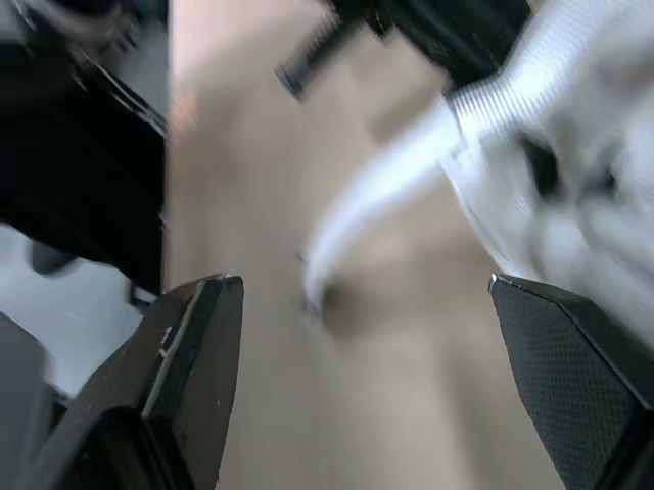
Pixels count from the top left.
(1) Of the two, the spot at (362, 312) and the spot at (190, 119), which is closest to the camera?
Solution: the spot at (362, 312)
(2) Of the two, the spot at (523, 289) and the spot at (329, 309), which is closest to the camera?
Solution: the spot at (523, 289)
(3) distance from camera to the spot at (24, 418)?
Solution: 7.9 inches
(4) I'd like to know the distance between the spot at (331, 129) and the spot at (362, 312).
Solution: 3.9 inches
